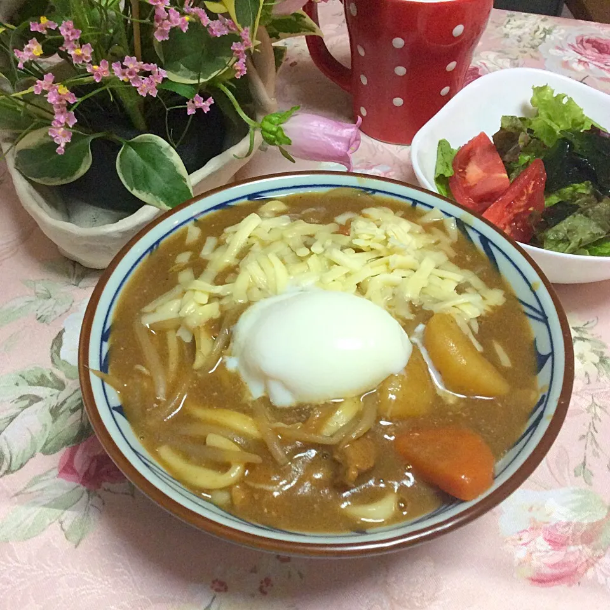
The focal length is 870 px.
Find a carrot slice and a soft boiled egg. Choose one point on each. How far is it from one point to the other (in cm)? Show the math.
Carrot slice: at (449, 459), depth ≈ 29.9 cm
Soft boiled egg: at (316, 347), depth ≈ 32.5 cm
Offset in the image plane ≈ 5.9 cm
Depth offset = 32.5 − 29.9 = 2.6 cm
Distance = √(offset in the image plane² + depth offset²) = √(5.9² + 2.6²) = 6.4 cm
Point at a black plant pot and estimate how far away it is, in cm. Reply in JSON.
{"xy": [107, 151], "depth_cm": 39.4}
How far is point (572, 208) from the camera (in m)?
0.415
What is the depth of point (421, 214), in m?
0.382
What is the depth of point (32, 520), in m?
0.331
